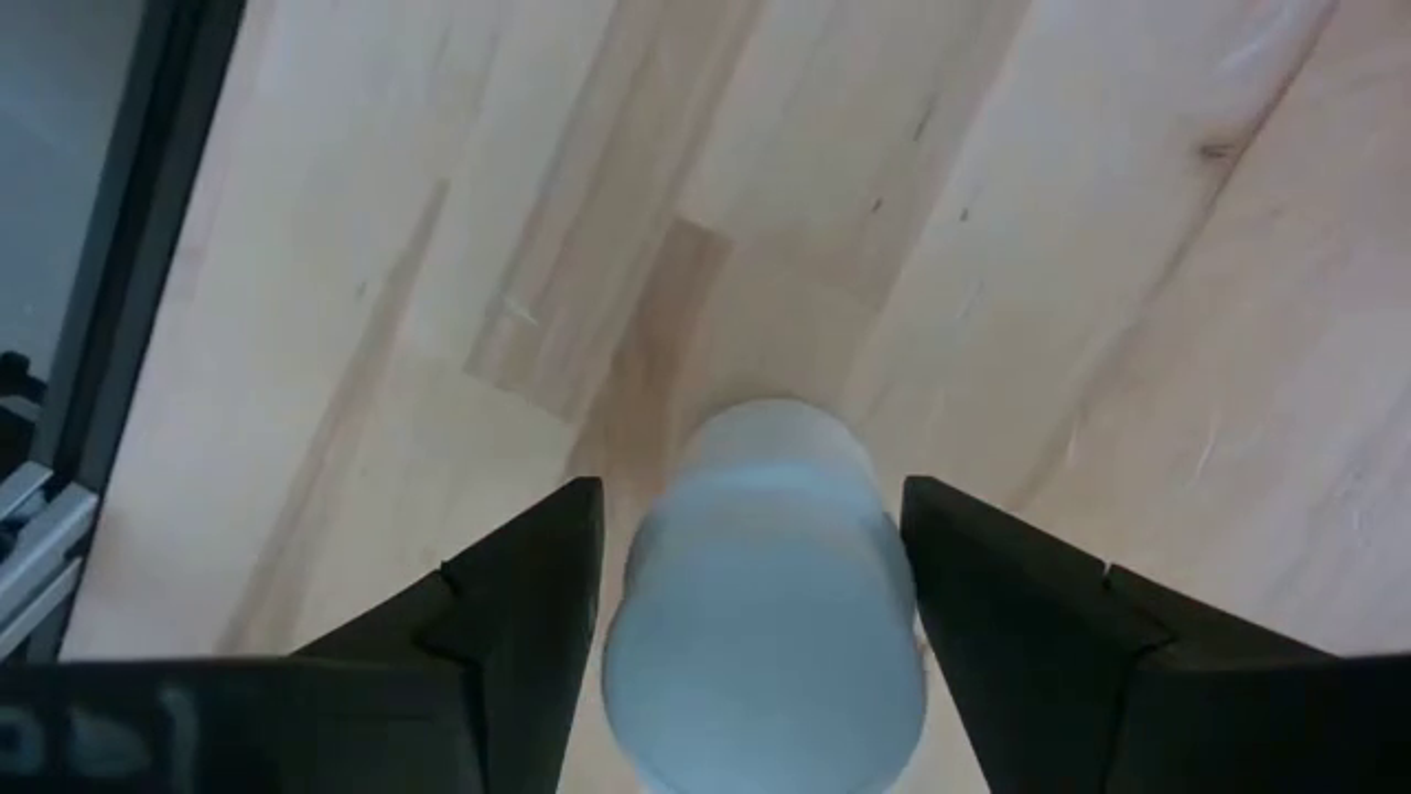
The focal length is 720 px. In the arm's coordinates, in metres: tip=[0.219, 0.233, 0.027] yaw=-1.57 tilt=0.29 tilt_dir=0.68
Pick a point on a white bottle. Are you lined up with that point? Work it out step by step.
White bottle: at (759, 596)
Spot straight below the gripper: (770, 515)
Error right in the picture: about 0.002 m
Error up in the picture: about 0.000 m
Picture right, in the arm's axes = (cos(yaw), sin(yaw)) = (cos(-1.57), sin(-1.57)) = (0.001, -1.000)
Picture up, in the arm's axes = (-sin(yaw), cos(yaw)) = (1.000, 0.001)
Move = error right * picture right + error up * picture up = 0.002 * (0.001, -1.000) + 0.000 * (1.000, 0.001) = (0.000, -0.002) m
New position = tip + move = (0.219, 0.233) + (0.000, -0.002) = (0.219, 0.231) m
Length of the move = sqrt(0.000^2 + (-0.002)^2) = 0.002 m
Lined up (within 0.02 m)? 0.002 < 0.02, so yes
